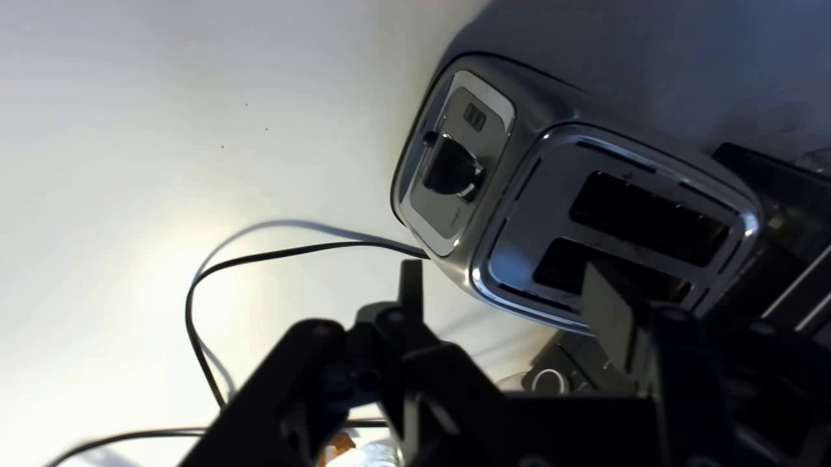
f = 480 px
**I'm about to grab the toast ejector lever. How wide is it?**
4cm

